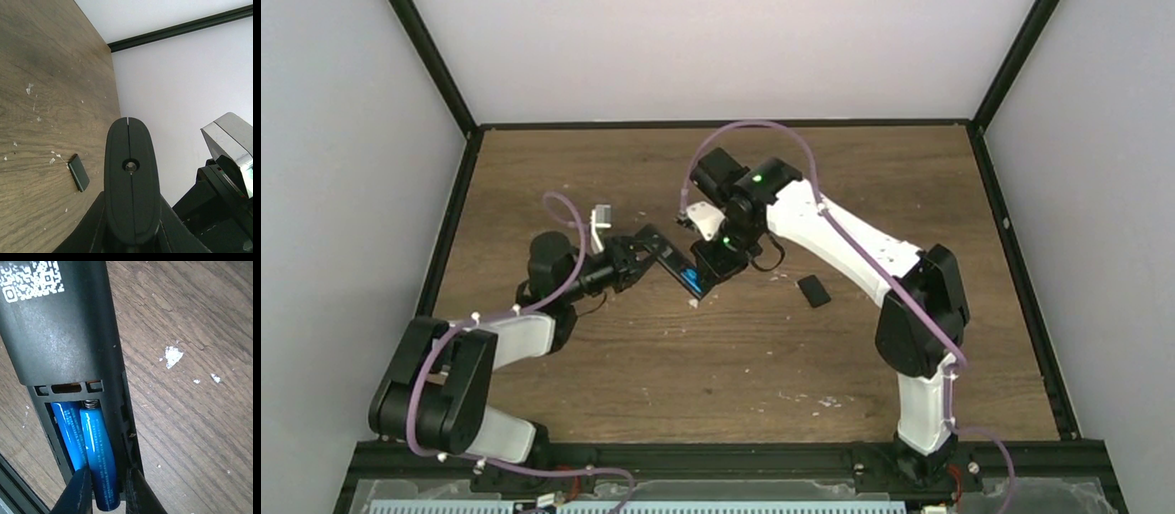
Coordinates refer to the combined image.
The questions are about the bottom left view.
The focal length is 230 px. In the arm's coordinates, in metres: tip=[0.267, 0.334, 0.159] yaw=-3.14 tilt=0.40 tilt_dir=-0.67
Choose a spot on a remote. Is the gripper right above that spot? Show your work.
Remote: at (60, 322)
Where the gripper would land: (118, 481)
Offset right in the picture ≈ -0.010 m
Offset up in the picture ≈ 0.060 m
Picture right, in the arm's axes = (cos(yaw), sin(yaw)) = (cos(-3.14), sin(-3.14)) = (-1.000, -0.002)
Picture up, in the arm's axes = (-sin(yaw), cos(yaw)) = (0.002, -1.000)
Move = offset right * picture right + offset up * picture up = -0.010 * (-1.000, -0.002) + 0.060 * (0.002, -1.000) = (0.010, -0.060) m
Target = tip + move = (0.267, 0.334) + (0.010, -0.060) = (0.277, 0.274) m
Distance to move = sqrt(0.010^2 + (-0.060)^2) = 0.061 m
Lined up (within 0.02 m)? 0.061 >= 0.02, so no
